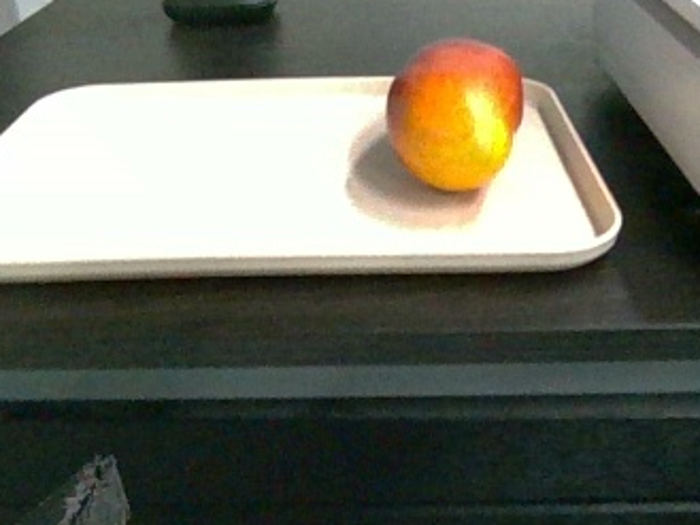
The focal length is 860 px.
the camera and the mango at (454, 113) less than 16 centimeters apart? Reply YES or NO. NO
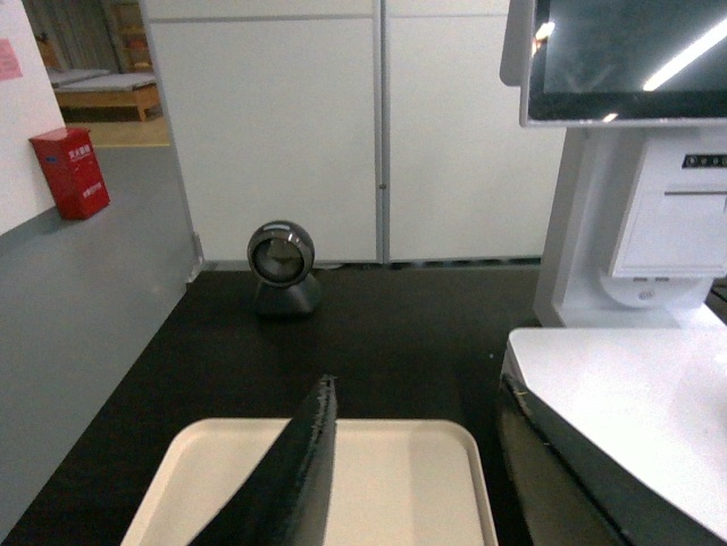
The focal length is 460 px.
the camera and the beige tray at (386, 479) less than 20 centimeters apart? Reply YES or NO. NO
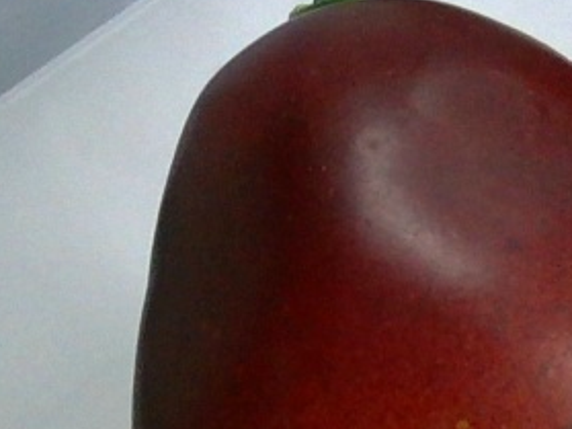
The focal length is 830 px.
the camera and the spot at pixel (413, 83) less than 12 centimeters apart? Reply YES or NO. YES
